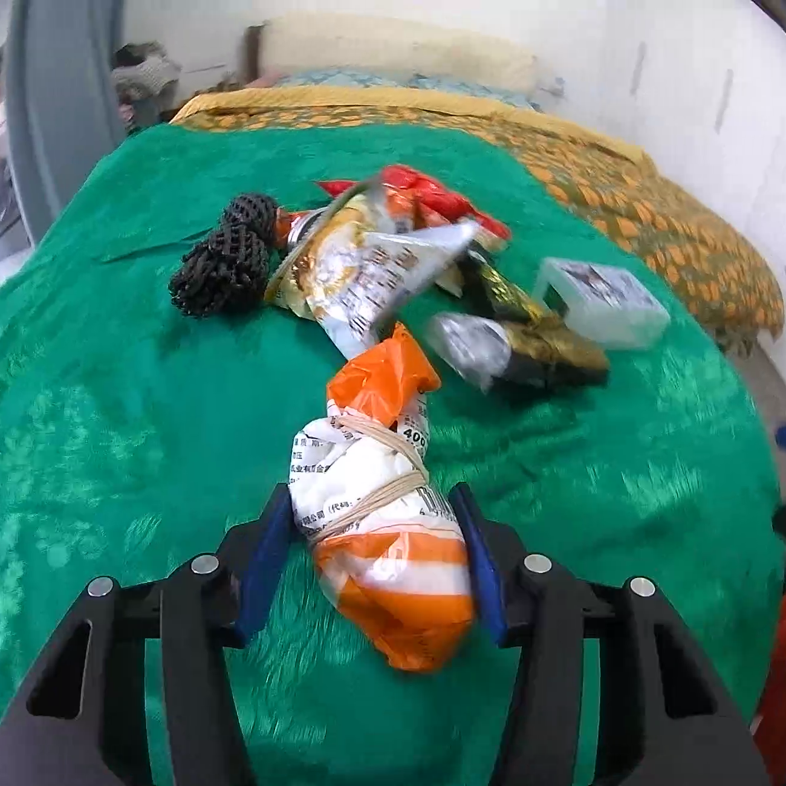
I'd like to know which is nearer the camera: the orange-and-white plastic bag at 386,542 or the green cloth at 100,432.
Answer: the orange-and-white plastic bag
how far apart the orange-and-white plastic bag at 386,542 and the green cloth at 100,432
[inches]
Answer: ~5.6 in
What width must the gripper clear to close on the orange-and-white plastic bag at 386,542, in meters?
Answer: ~0.043 m
